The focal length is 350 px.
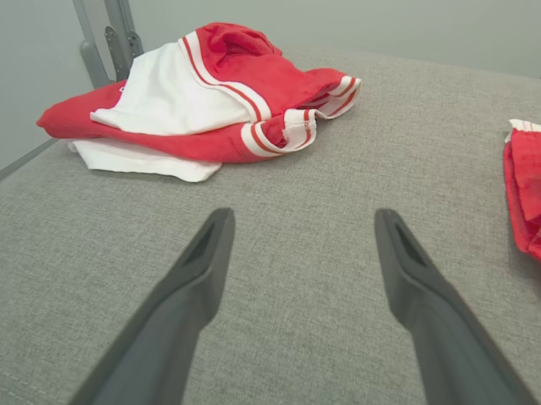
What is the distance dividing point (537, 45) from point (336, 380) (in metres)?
0.755

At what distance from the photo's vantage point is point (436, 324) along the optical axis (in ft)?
0.234

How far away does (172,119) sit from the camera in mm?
267

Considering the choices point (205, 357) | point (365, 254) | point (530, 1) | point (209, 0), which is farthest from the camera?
point (209, 0)

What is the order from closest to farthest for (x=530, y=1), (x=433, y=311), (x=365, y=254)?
(x=433, y=311) → (x=365, y=254) → (x=530, y=1)

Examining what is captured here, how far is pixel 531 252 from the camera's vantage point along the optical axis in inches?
6.50

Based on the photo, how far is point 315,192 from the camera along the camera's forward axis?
0.738 ft

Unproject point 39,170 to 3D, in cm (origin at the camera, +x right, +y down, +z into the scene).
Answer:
(-16.6, -2.4, 26.2)

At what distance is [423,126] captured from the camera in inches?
10.82

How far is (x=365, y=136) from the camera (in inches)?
10.53

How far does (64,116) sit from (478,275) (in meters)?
0.282

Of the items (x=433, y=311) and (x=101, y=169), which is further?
(x=101, y=169)

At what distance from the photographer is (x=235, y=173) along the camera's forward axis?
241mm

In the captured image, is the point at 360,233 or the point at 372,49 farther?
the point at 372,49

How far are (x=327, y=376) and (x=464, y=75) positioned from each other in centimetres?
34.9

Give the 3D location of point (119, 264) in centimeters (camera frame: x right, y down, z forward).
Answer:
(-8.2, 3.4, 19.8)

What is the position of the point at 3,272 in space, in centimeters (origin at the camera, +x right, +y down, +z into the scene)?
(-14.9, 3.9, 20.1)

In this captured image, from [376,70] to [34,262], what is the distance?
0.346 meters

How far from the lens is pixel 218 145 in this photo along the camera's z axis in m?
0.242

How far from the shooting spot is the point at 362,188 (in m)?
0.226

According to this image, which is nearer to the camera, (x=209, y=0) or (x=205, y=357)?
(x=205, y=357)

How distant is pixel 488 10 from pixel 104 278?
745 millimetres

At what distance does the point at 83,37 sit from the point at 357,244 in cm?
78.9
